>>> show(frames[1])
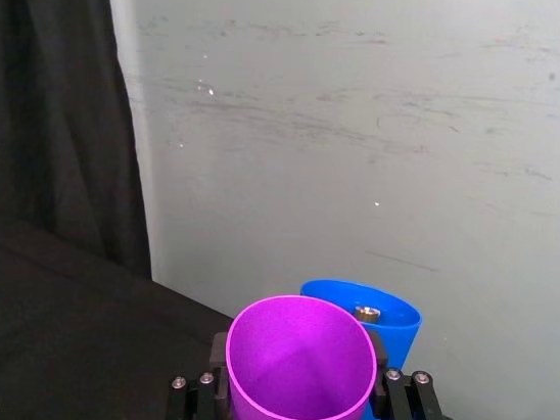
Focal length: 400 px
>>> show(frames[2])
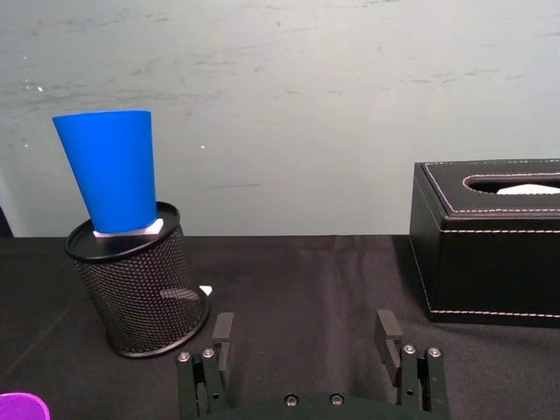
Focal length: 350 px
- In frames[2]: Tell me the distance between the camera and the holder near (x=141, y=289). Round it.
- Approx. 24 cm
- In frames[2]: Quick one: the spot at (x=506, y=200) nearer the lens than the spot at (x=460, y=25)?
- Yes
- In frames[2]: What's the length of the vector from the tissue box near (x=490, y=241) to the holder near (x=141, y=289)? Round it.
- Approx. 25 cm
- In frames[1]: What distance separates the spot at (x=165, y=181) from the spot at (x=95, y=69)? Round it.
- Approx. 26 cm
